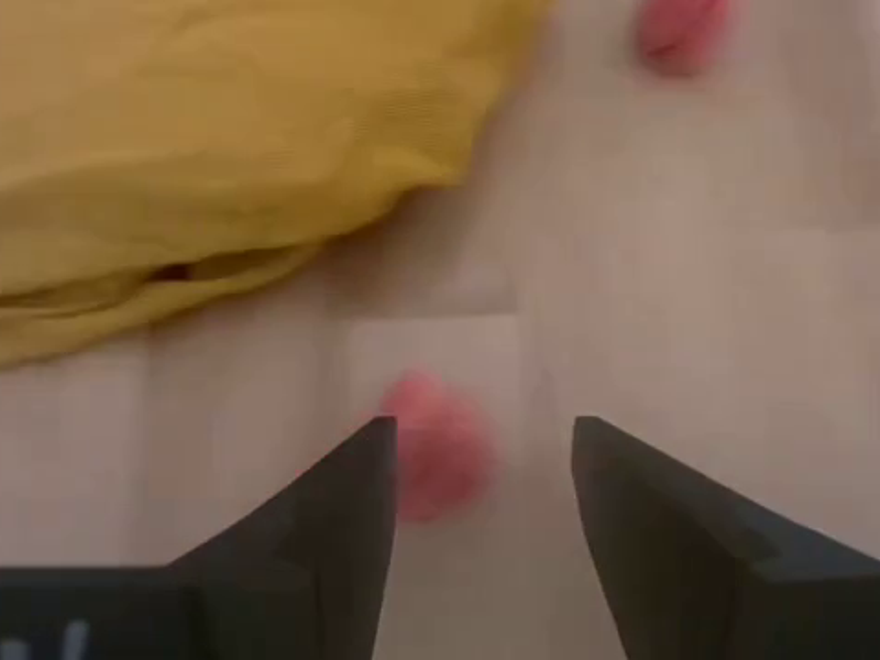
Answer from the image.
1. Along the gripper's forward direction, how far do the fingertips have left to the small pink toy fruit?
0.013 metres
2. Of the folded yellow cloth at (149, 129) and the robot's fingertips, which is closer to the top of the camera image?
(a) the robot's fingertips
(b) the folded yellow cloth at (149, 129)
b
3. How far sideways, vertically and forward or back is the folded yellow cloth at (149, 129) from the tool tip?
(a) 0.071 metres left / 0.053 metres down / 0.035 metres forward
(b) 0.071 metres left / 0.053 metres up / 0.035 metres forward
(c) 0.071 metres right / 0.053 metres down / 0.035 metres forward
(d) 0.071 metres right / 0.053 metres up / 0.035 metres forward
b
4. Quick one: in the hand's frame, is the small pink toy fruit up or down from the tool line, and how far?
0.009 metres down
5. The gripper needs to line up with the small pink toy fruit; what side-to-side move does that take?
0.010 metres left
